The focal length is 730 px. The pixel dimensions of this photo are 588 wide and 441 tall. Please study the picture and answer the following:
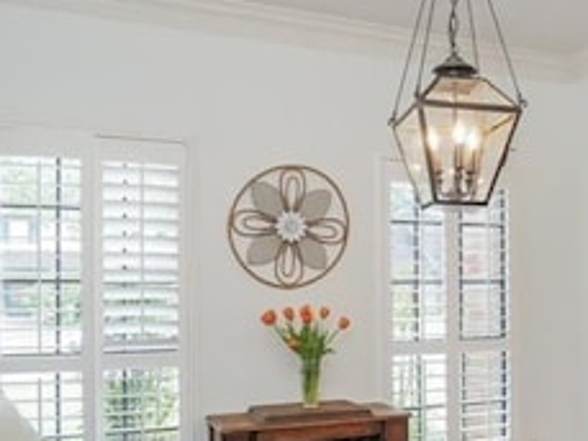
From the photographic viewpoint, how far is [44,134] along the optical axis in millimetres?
3653

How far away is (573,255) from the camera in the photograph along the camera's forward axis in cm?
434

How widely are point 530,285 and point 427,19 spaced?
1.64 meters

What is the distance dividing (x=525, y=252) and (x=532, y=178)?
0.46 m

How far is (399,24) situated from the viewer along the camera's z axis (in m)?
3.94

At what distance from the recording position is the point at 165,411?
3.64 m

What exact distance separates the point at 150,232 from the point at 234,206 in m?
0.42

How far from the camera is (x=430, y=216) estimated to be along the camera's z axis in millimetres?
4088

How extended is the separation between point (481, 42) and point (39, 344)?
2732 millimetres

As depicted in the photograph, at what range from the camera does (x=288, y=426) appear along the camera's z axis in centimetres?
338

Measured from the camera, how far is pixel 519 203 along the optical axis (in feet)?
14.1

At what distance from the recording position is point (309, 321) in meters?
3.72

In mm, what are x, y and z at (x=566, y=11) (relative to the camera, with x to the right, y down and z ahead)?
(1381, -1056, 3624)

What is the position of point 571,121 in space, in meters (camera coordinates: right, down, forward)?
(1.74, -0.62, 4.42)

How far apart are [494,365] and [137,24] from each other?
259 centimetres

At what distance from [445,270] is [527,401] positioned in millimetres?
981

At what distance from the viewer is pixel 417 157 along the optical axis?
2.24 m

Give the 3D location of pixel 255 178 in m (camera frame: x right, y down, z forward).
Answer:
(-0.16, -0.20, 3.86)
